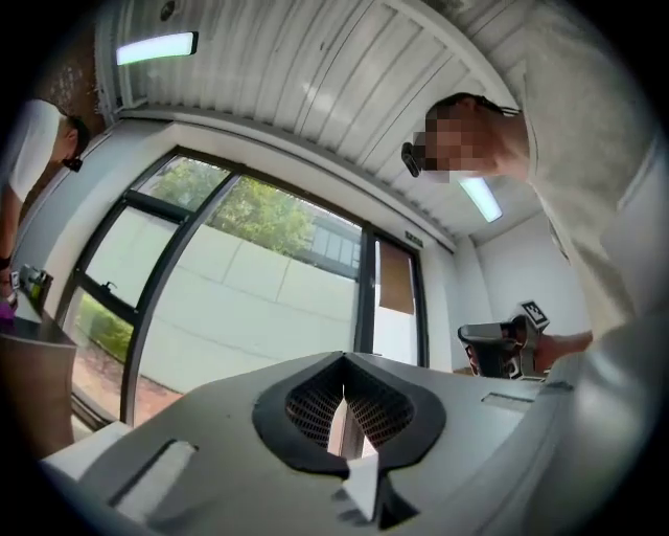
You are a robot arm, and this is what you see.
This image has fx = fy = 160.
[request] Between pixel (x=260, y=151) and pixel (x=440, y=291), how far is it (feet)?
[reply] 8 ft.
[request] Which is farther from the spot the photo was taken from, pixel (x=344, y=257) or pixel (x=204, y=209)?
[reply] Pixel (x=344, y=257).
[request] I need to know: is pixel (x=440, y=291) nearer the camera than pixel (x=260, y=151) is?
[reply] No.
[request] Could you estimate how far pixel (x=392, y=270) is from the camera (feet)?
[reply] 6 ft.
